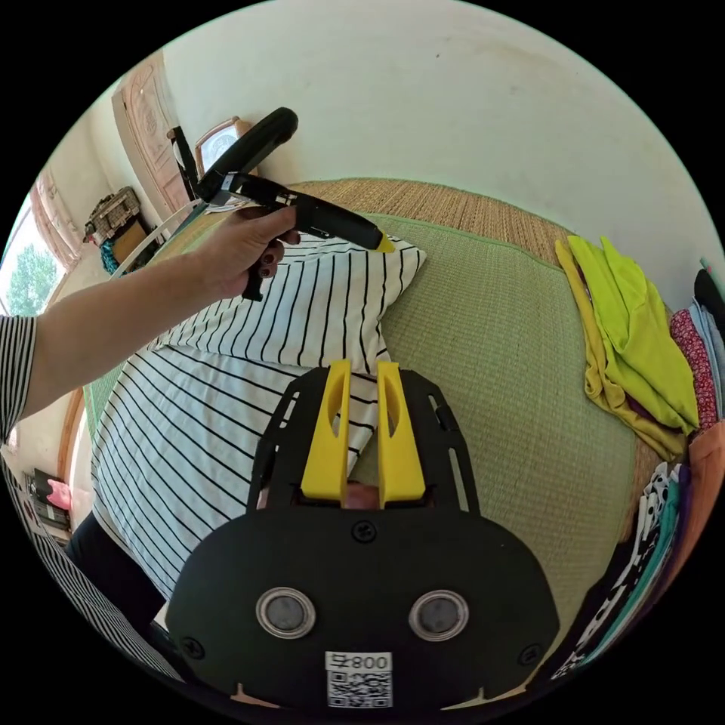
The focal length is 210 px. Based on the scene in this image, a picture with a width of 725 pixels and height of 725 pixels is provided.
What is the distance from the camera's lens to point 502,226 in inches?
13.84

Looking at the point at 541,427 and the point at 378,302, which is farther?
the point at 378,302

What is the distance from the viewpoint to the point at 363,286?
0.283m

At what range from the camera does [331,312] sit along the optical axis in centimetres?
26.9

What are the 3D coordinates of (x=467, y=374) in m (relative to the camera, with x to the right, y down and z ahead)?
(0.112, 0.004, 0.217)

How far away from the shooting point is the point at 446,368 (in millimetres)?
224

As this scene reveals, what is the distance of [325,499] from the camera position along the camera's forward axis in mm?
59

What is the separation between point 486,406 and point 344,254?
0.299 meters

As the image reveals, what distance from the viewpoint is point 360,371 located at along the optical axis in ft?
0.735

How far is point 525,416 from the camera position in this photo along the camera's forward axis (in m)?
0.184

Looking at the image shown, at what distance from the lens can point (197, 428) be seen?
21.4 cm

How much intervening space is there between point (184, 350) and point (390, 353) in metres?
0.333

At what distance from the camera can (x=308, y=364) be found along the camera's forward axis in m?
0.235

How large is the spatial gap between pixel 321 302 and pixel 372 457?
0.208 meters

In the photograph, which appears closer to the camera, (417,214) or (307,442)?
(307,442)

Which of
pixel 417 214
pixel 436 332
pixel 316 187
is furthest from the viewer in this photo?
pixel 316 187

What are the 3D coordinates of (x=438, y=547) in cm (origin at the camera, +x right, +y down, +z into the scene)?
(1.9, 4.5, 4.1)

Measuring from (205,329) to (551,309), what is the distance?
55.1cm

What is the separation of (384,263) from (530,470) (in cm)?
32.5

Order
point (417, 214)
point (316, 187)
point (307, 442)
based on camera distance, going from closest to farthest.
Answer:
point (307, 442), point (417, 214), point (316, 187)

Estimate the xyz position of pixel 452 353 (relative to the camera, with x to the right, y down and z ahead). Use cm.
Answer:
(10.0, -1.9, 23.1)

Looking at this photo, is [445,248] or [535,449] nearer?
[535,449]

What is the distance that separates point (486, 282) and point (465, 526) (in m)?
0.329
